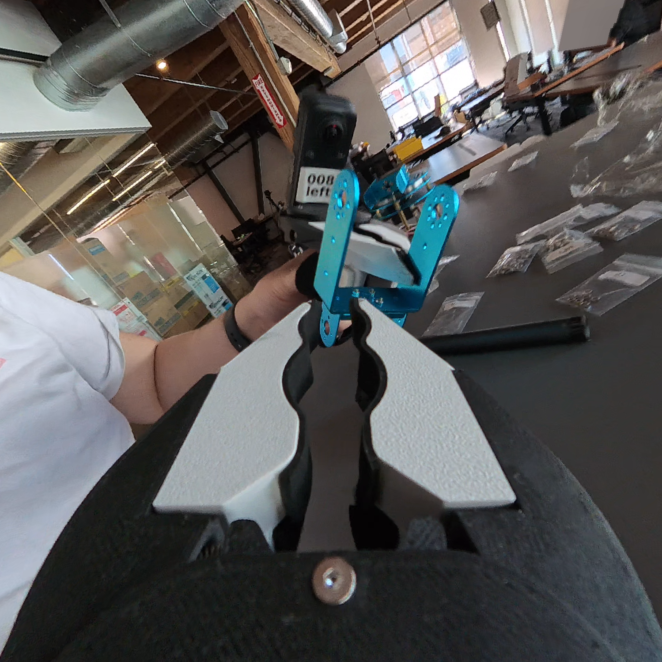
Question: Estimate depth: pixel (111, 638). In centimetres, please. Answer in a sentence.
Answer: The camera sees pixel (111, 638) at a depth of 4.5 centimetres.

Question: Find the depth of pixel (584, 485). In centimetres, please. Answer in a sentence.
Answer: In this image, the depth of pixel (584, 485) is roughly 15.8 centimetres.

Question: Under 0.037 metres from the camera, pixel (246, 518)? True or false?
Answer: False.

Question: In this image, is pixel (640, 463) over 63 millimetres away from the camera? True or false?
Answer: True.

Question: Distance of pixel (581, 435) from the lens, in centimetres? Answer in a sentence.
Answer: The distance from the camera to pixel (581, 435) is 17.6 centimetres.

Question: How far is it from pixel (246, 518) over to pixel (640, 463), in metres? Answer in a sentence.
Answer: The segment joining pixel (246, 518) and pixel (640, 463) has a length of 0.177 metres.

